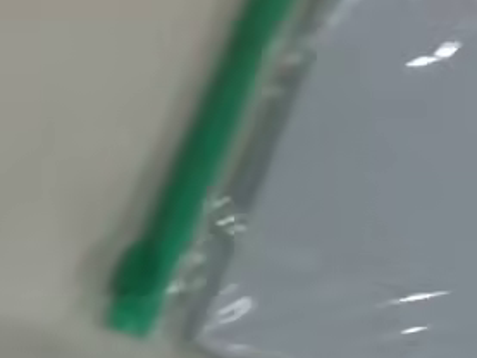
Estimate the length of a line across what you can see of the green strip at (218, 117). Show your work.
True span ~ 1.1 cm
Endpoints: (199, 109), (241, 128)
Apparent span = sqrt((241 - 199)**2 + (128 - 109)**2) = 46 px
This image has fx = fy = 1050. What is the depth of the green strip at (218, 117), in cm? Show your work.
Depth = focal length * true span / apparent span = 1050 * 1.1 / 46 = 25.1 cm
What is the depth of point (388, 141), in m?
0.265
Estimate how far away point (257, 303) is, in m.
0.252
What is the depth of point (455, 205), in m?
0.271
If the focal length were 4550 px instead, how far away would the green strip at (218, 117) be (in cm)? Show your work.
Depth = focal length * true span / apparent span = 4550 * 1.1 / 46 = 108.8 cm
